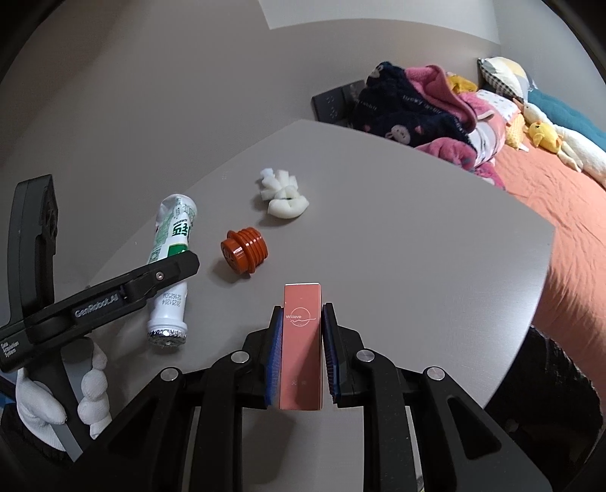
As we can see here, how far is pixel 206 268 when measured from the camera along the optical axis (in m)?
0.244

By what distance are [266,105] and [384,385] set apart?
0.467 metres

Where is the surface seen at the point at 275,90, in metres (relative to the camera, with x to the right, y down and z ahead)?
(-0.054, -0.319, 0.367)

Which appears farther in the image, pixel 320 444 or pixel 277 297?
pixel 277 297

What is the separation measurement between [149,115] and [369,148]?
351mm

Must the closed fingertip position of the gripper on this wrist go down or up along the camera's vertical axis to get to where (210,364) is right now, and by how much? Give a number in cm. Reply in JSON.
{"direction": "down", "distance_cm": 5.9}

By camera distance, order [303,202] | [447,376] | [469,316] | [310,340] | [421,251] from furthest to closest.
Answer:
1. [303,202]
2. [421,251]
3. [469,316]
4. [310,340]
5. [447,376]

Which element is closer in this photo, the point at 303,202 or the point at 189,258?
the point at 189,258

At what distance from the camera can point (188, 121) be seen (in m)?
0.311

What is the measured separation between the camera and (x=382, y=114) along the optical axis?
0.397 metres

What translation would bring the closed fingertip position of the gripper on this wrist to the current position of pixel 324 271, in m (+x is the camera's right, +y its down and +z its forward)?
(0.017, -0.022, 0.073)

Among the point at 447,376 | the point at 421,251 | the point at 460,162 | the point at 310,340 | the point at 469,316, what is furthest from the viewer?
the point at 460,162

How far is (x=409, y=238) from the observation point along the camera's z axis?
197 millimetres

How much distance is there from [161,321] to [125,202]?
0.323 meters

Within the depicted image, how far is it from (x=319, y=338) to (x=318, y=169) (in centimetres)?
24.8

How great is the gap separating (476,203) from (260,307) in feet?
0.809

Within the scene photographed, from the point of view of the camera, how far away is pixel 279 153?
359 mm

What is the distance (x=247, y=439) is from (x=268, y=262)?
162 mm

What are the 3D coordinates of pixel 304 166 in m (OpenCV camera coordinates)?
(0.001, -0.125, 0.313)

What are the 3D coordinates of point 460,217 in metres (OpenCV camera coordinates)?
(0.157, -0.038, 0.193)

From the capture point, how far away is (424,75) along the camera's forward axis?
1.040 ft

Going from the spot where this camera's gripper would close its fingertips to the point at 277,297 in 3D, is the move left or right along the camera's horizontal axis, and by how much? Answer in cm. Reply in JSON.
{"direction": "left", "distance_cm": 2.4}

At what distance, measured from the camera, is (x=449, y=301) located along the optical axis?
15.3 cm

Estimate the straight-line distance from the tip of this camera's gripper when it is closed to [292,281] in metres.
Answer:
0.077

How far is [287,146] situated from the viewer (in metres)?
0.366

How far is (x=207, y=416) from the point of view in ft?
0.157

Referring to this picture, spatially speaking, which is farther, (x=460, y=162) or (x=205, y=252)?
(x=460, y=162)
